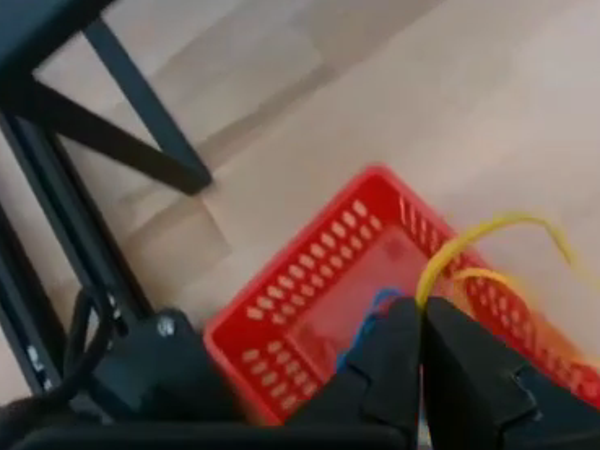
[request] Let me know how far beyond the point at (521, 151) the point at (262, 145) sits along the viewing direction. A rough figure will do.
[reply] The gap is 5 centimetres.
[request] Tell me how far into the scene the point at (548, 13) sits, measured from the camera. A rough figure will do.
[reply] The point at (548, 13) sits about 27 centimetres away.
[request] Checking: how far is the point at (306, 39) from my camera right now? A rough figure will do.
[reply] 31 centimetres.
[request] Depth comparison between the point at (369, 247) and the point at (257, 2): which is farther?
[reply] Looks like the point at (257, 2).
[request] Depth estimate for the point at (41, 418), please. A rough figure will do.
[reply] About 20 centimetres.
